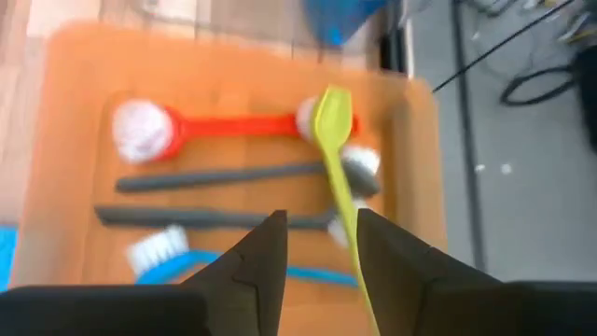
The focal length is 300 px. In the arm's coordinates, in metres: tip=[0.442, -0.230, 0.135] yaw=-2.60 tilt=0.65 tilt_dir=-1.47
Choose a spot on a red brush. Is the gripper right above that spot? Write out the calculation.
Red brush: at (234, 123)
Going straight down, the gripper lands at: (255, 230)
Offset right in the picture: about -0.021 m
Offset up in the picture: about 0.081 m
Picture right, in the arm's axes = (cos(yaw), sin(yaw)) = (cos(-2.60), sin(-2.60)) = (-0.857, -0.516)
Picture up, in the arm's axes = (-sin(yaw), cos(yaw)) = (0.516, -0.857)
Move = offset right * picture right + offset up * picture up = -0.021 * (-0.857, -0.516) + 0.081 * (0.516, -0.857) = (0.060, -0.059) m
Target = tip + move = (0.442, -0.230) + (0.060, -0.059) = (0.502, -0.289) m
Distance to move = sqrt(0.060^2 + (-0.059)^2) = 0.084 m
Lined up (within 0.02 m)? 0.084 >= 0.02, so no
